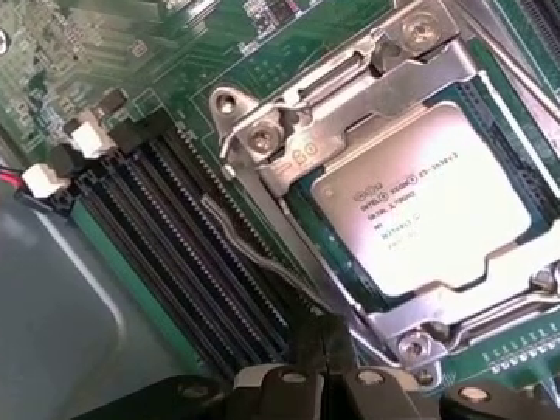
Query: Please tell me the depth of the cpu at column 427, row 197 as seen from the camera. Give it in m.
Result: 0.149
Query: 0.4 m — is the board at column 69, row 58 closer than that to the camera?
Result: Yes
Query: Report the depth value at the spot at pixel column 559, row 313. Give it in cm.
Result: 16.1
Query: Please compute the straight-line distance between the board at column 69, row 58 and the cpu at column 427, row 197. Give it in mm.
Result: 103
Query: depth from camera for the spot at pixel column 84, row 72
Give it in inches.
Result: 6.5
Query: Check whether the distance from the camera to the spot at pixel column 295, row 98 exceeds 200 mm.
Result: No
